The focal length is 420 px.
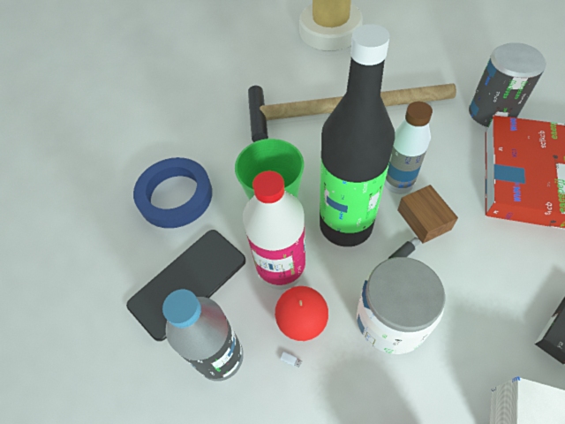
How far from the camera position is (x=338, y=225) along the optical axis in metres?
0.532

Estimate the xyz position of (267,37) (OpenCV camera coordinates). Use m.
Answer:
(-0.031, -0.345, 0.830)

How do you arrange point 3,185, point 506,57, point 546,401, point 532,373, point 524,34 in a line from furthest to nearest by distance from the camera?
1. point 524,34
2. point 3,185
3. point 506,57
4. point 532,373
5. point 546,401

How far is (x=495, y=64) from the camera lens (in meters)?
0.593

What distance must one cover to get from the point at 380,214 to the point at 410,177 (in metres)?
0.065

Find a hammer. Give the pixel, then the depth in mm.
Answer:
(328, 104), 689 mm

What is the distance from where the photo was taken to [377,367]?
0.490 metres

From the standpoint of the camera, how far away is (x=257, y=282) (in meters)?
0.556

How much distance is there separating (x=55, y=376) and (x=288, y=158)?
0.401 meters

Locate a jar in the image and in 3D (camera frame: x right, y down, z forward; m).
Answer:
[400,305], at (0.121, 0.096, 0.431)

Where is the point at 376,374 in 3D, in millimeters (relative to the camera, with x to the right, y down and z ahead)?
(109, 188, 486)

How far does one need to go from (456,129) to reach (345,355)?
0.406m

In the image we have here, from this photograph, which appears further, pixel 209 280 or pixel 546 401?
pixel 209 280

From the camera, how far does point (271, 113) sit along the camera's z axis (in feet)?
2.265

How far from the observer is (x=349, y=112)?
39.4 cm

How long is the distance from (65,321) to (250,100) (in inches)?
17.06

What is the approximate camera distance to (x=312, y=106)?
689 millimetres

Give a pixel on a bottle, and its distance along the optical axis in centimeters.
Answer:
(202, 335), 37.7 centimeters

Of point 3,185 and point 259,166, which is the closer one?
point 259,166

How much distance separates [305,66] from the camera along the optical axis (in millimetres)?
777
